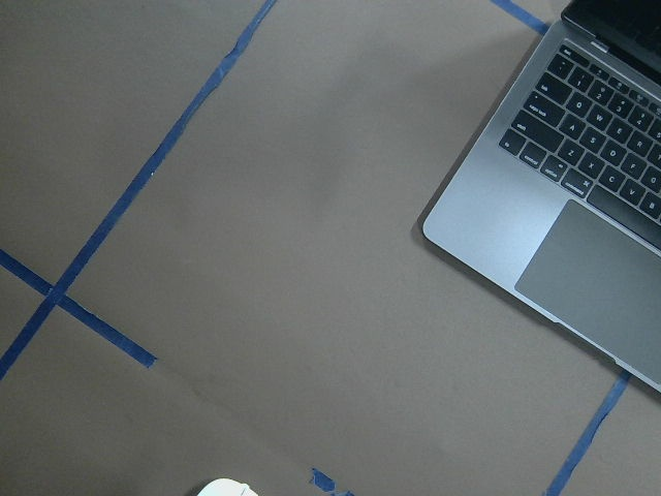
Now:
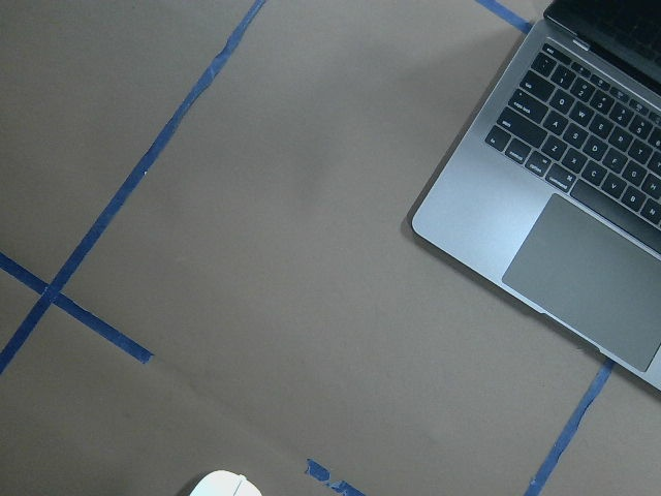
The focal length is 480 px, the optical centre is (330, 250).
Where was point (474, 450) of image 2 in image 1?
[484, 462]
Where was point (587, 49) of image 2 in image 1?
[605, 50]
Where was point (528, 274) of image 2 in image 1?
[542, 282]
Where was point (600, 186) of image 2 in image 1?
[618, 192]
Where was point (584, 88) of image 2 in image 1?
[602, 91]
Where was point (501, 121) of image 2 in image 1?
[516, 124]
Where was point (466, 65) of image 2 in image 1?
[480, 67]
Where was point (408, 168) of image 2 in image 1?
[419, 172]
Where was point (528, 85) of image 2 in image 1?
[544, 87]
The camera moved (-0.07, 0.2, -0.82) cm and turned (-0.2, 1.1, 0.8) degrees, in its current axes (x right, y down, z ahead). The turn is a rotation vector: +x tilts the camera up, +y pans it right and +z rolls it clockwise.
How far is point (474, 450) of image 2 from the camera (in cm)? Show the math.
Same point in image 1: (484, 462)
Lens distortion: small
Corrected for the turn = (484, 462) rotated by (0.2, -1.1, -0.8) degrees = (477, 457)
Parallax in y = 457 - 450 = 7 px, too small to triangulate
Depth by eye: about 37.4 cm
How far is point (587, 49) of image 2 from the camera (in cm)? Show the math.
Same point in image 1: (605, 50)
Lens distortion: small
Corrected for the turn = (605, 50) rotated by (0.2, -1.1, -0.8) degrees = (590, 46)
Parallax in x = 590 - 587 = 3 px, too small to triangulate
Depth by eye: about 40.1 cm
